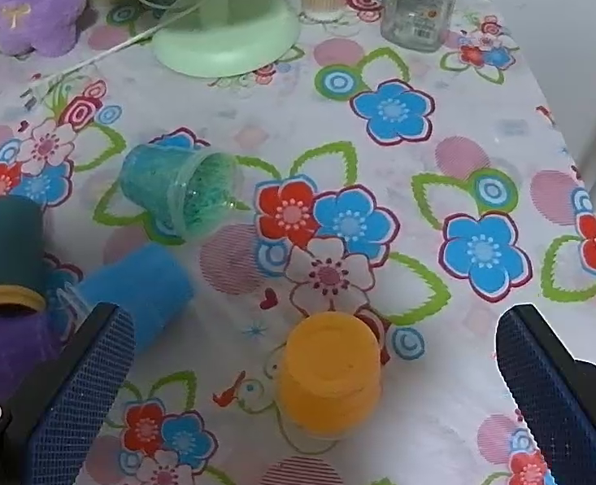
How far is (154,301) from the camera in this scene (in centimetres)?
33.2

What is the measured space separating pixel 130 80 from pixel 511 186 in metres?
0.417

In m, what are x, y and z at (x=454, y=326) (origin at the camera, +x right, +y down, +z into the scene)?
(0.117, 0.066, 0.366)

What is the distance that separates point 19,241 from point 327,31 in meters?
0.412

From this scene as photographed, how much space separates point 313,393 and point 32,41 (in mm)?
537

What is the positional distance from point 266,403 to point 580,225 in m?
0.313

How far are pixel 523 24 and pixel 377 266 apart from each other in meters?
0.519

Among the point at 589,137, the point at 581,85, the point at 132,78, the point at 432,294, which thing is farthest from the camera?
the point at 589,137

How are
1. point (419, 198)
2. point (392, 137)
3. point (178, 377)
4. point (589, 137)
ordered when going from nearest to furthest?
1. point (178, 377)
2. point (419, 198)
3. point (392, 137)
4. point (589, 137)

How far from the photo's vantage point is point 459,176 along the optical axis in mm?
439

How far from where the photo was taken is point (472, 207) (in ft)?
1.381

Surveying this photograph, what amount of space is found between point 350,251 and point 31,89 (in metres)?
0.419

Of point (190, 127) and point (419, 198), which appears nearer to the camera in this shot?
point (419, 198)

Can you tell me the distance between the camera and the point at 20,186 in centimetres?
44.4

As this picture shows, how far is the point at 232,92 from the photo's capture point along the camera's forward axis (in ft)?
1.648

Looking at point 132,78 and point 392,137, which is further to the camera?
point 132,78

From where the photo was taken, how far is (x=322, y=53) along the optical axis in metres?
0.533

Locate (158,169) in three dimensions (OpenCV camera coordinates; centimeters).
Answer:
(-10.8, -5.4, 37.3)

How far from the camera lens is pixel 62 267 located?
398 millimetres

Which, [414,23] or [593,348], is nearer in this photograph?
[593,348]

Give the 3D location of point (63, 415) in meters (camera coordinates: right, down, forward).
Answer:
(-0.044, 0.034, 0.083)

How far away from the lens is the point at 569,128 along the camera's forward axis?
86.5 centimetres

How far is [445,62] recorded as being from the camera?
0.525m
